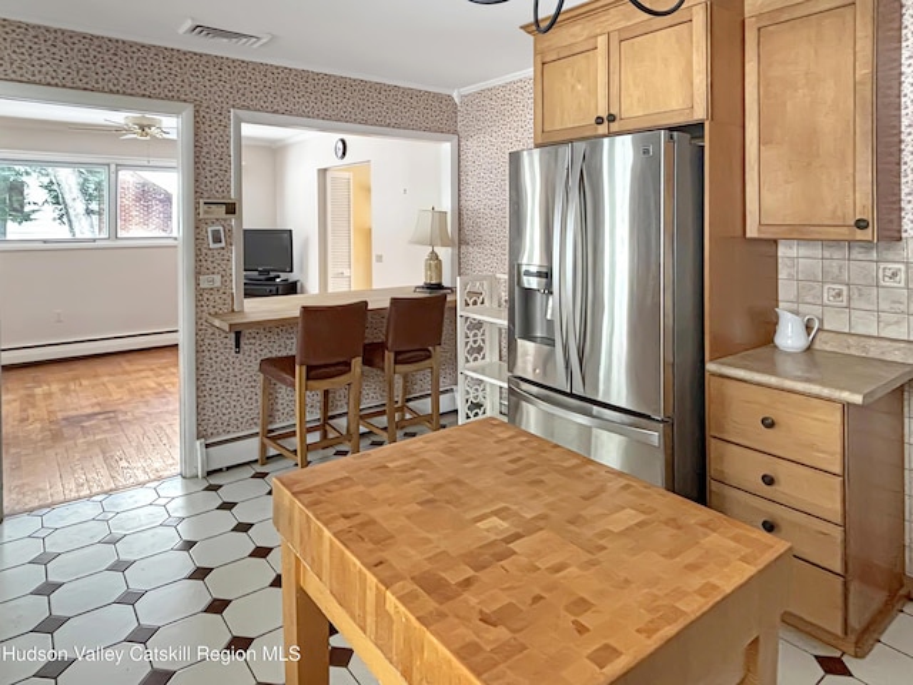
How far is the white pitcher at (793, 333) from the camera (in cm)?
258.2
